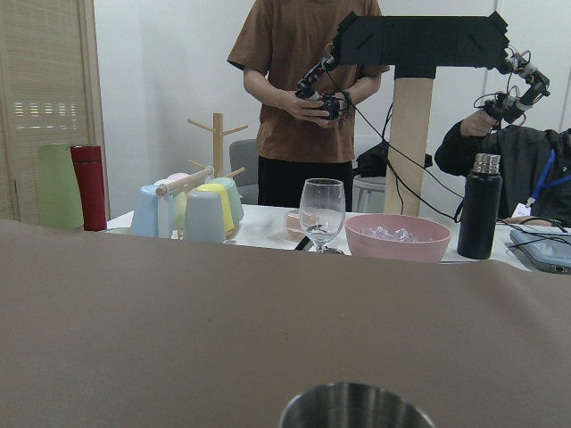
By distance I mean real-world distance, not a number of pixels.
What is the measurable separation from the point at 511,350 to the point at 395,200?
80.6 cm

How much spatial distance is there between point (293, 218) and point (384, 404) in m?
0.852

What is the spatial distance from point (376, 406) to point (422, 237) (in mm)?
732

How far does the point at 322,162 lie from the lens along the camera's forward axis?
154.3cm

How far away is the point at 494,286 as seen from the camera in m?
0.514

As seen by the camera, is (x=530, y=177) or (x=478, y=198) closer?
(x=478, y=198)

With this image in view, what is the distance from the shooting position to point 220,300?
45.8 cm

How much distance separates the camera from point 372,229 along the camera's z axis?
0.861m

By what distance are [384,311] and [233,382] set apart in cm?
19.2

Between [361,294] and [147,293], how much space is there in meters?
0.244

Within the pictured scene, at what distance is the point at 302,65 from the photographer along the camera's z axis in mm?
1445

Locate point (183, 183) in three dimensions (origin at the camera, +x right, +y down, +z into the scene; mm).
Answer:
(-188, -61, 761)

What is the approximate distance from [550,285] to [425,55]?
749 mm

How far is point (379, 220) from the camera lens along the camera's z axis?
873 millimetres

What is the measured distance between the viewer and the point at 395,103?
1.121 m

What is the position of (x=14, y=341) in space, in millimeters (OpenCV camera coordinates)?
(-240, 111, 366)

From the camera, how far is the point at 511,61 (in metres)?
1.095

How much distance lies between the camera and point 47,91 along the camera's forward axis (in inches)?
62.05

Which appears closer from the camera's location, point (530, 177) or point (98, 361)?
point (98, 361)

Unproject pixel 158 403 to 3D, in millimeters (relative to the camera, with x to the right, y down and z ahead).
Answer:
(-91, 134, 296)

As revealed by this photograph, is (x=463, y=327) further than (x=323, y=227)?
No

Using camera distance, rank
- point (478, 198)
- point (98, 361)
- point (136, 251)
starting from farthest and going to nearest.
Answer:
point (478, 198), point (136, 251), point (98, 361)

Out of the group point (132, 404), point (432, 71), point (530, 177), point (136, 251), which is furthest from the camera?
point (530, 177)
